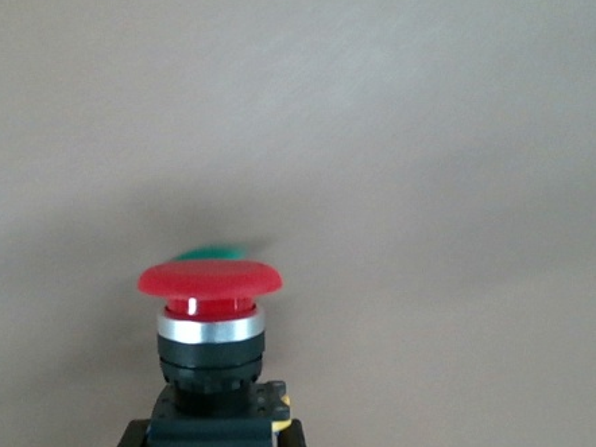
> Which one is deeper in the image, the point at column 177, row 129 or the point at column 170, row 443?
the point at column 177, row 129
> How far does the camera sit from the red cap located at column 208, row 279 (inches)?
about 5.4 inches
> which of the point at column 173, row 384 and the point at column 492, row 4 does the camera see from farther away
the point at column 492, row 4
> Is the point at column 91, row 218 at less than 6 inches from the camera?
nope
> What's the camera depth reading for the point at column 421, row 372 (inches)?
about 12.7 inches
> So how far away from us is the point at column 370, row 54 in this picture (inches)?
about 11.4 inches
